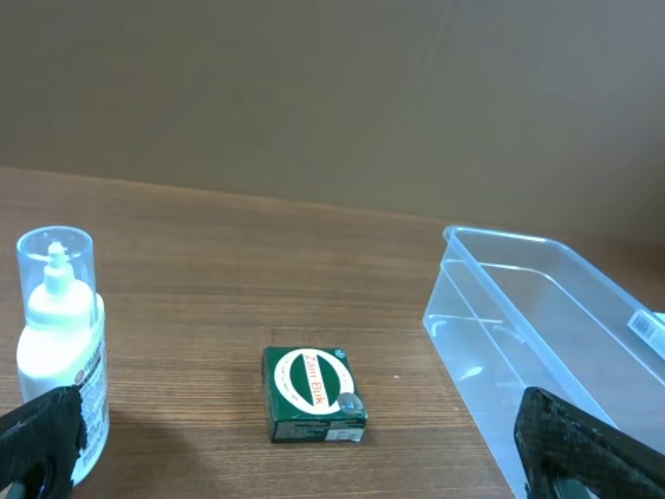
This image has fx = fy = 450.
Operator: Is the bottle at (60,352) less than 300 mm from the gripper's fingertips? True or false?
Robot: true
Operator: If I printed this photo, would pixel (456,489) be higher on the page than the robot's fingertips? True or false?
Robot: false
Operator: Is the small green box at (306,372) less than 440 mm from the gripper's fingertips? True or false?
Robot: true
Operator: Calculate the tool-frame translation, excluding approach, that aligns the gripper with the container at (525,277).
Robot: right 212 mm, down 140 mm
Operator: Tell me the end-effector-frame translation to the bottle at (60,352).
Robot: left 106 mm, down 53 mm, forward 84 mm
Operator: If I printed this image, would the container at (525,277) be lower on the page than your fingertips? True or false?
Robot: false
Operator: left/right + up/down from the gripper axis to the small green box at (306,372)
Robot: right 2 mm, down 140 mm
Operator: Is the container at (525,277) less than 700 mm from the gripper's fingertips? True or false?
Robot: true
